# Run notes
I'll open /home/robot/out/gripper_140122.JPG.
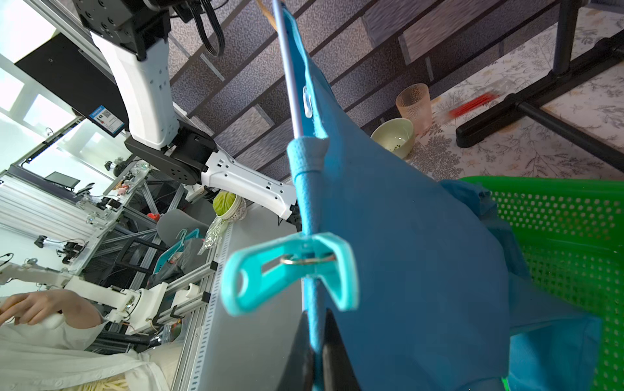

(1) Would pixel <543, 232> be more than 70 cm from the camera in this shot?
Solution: no
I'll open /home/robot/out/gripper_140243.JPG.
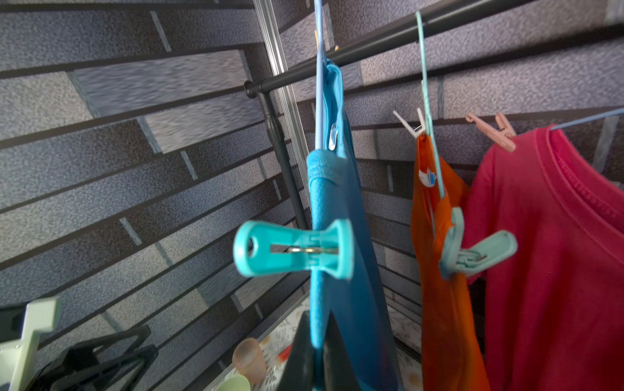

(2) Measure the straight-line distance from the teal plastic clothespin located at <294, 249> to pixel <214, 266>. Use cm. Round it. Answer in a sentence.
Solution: The distance from the teal plastic clothespin located at <294, 249> to pixel <214, 266> is 67 cm.
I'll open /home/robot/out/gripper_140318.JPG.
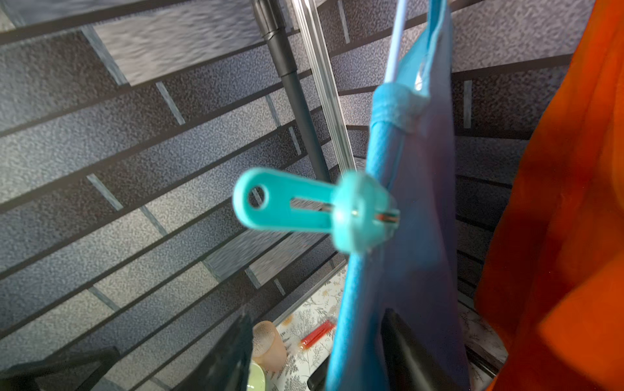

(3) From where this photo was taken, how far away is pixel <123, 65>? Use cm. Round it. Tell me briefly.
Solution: The z-distance from the camera to pixel <123, 65> is 36 cm.
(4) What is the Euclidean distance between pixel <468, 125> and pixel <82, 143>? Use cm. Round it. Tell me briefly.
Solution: Between pixel <468, 125> and pixel <82, 143>, the distance is 64 cm.
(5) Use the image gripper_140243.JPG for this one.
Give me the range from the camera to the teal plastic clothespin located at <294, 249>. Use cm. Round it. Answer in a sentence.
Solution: The camera depth at the teal plastic clothespin located at <294, 249> is 7 cm.
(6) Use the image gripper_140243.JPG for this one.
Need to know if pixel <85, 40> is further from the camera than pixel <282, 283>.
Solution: no
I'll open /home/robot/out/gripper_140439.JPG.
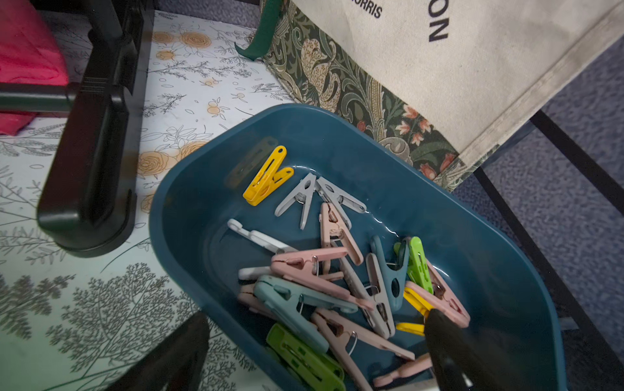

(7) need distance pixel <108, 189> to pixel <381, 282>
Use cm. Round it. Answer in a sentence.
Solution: The vector from pixel <108, 189> to pixel <381, 282> has a length of 21 cm.
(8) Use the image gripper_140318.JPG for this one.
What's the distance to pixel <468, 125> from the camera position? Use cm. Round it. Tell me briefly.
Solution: Pixel <468, 125> has a depth from the camera of 36 cm.
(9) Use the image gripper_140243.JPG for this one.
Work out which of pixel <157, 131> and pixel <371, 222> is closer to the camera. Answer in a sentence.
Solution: For pixel <157, 131> versus pixel <371, 222>, closer to the camera is pixel <157, 131>.
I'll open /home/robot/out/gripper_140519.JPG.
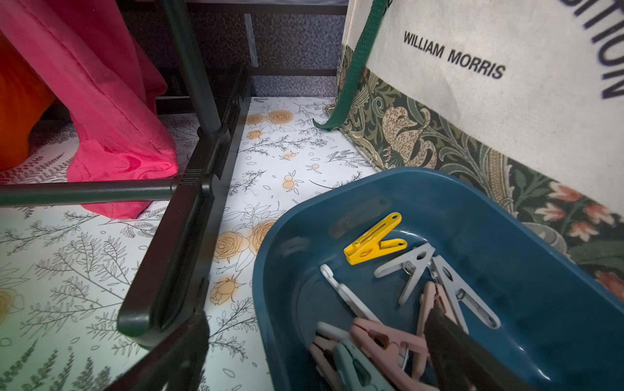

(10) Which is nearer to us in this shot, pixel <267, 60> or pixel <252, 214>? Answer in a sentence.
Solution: From the camera's viewpoint, the closer of pixel <267, 60> and pixel <252, 214> is pixel <252, 214>.
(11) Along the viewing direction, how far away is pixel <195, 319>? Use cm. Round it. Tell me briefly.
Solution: Along the camera's viewing axis, pixel <195, 319> is 9 cm out.
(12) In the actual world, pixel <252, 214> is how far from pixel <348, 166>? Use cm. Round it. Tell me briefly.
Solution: The Euclidean distance from pixel <252, 214> to pixel <348, 166> measures 13 cm.
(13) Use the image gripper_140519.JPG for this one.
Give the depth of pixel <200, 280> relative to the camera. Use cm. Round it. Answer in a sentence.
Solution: From where the picture was taken, pixel <200, 280> is about 16 cm away.
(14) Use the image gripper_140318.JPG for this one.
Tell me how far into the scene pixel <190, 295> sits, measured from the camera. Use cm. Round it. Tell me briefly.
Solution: Pixel <190, 295> appears at a camera distance of 53 cm.
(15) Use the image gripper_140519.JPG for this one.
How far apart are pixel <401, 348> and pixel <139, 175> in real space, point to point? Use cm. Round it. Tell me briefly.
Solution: Straight-line distance, pixel <401, 348> to pixel <139, 175>: 28 cm.
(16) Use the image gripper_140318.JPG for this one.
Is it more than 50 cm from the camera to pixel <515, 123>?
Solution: no
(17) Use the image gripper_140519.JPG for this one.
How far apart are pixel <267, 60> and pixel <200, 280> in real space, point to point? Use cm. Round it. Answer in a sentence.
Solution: Measured in 3D, the distance from pixel <267, 60> to pixel <200, 280> is 37 cm.
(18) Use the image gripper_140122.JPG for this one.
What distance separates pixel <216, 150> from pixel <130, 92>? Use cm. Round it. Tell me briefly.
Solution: The estimated distance from pixel <130, 92> to pixel <216, 150> is 16 cm.
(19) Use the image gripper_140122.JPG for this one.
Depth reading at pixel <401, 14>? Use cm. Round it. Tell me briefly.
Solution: Pixel <401, 14> is at a depth of 54 cm.
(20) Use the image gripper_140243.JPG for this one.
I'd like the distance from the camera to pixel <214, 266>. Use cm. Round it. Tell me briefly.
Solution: Pixel <214, 266> lies at roughly 65 cm from the camera.
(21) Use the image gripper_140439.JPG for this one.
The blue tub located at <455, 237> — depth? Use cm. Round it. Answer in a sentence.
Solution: The blue tub located at <455, 237> sits 18 cm from the camera.
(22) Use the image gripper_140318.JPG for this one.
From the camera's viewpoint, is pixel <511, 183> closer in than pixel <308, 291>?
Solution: yes
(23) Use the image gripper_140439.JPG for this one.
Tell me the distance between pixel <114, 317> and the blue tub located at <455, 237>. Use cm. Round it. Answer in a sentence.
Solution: A straight line from pixel <114, 317> to the blue tub located at <455, 237> would be 25 cm long.
